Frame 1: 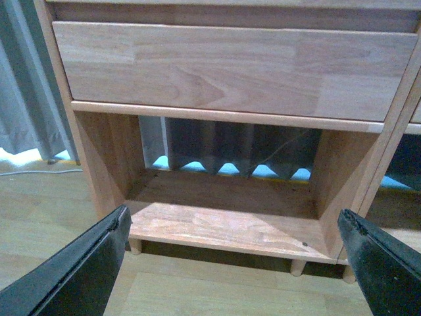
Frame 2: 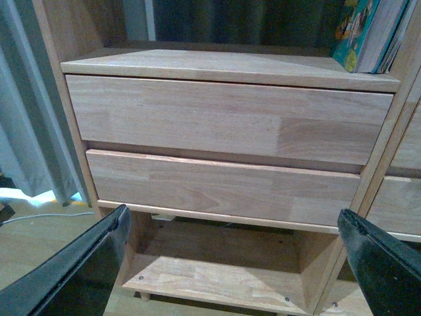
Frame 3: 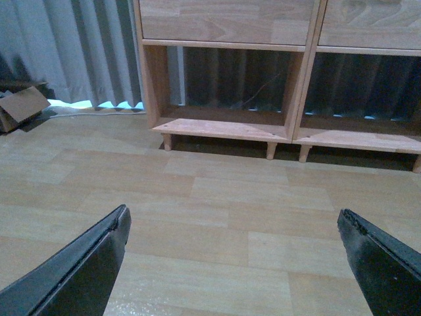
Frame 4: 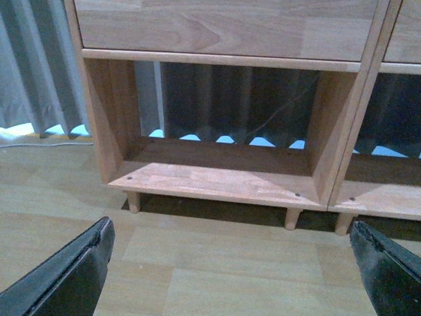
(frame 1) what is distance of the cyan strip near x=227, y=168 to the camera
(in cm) In camera coordinates, the cyan strip near x=227, y=168 has a depth of 97.9 centimetres.
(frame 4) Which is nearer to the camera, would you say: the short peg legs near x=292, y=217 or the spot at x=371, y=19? In the comparison between the short peg legs near x=292, y=217 and the spot at x=371, y=19, the closer to the camera is the spot at x=371, y=19.
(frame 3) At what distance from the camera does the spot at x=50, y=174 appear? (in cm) The spot at x=50, y=174 has a depth from the camera of 100.5 centimetres.
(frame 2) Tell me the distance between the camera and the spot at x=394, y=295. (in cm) The depth of the spot at x=394, y=295 is 7.5 centimetres.
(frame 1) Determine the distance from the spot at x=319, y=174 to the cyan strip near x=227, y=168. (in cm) The spot at x=319, y=174 and the cyan strip near x=227, y=168 are 36.7 centimetres apart.
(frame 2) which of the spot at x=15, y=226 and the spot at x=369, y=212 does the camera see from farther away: Between the spot at x=15, y=226 and the spot at x=369, y=212, the more distant from the lens is the spot at x=15, y=226.
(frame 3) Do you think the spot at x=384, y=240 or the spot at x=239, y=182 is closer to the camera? Looking at the spot at x=384, y=240 and the spot at x=239, y=182, what sits nearer the lens is the spot at x=384, y=240.
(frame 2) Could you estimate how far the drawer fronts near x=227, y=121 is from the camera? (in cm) The drawer fronts near x=227, y=121 lie at roughly 45.5 centimetres from the camera.
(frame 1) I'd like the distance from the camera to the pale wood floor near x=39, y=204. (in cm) The distance between the lens and the pale wood floor near x=39, y=204 is 108.6 centimetres.
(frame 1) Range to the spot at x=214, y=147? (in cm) Relative to the camera, the spot at x=214, y=147 sits at a depth of 93.2 centimetres.
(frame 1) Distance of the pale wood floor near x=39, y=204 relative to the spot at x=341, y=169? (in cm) A string stretched from the spot at x=341, y=169 to the pale wood floor near x=39, y=204 would measure 113.6 centimetres.
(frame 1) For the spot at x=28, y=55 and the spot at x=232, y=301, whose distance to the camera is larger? Out of the spot at x=28, y=55 and the spot at x=232, y=301, the one further from the camera is the spot at x=28, y=55.
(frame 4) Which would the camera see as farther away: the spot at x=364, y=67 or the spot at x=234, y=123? Of the pair the spot at x=364, y=67 and the spot at x=234, y=123, the one farther out is the spot at x=234, y=123.
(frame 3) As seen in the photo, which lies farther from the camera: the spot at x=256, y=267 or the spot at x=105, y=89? Of the spot at x=256, y=267 and the spot at x=105, y=89, the one sitting further away is the spot at x=105, y=89.
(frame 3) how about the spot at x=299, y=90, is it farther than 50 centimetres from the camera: yes
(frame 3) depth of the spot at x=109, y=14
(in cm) The spot at x=109, y=14 appears at a camera distance of 122.1 centimetres.
